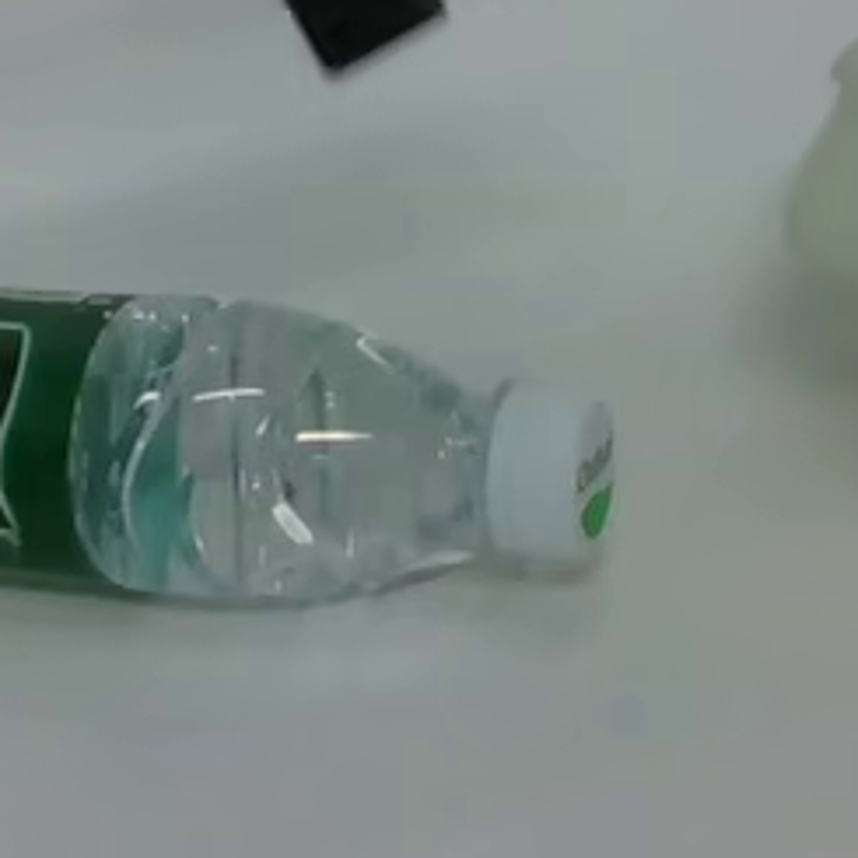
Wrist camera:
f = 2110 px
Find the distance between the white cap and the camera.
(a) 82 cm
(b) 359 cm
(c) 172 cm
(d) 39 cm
d
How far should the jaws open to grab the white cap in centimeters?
2 cm
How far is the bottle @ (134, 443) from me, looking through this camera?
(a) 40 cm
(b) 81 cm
a
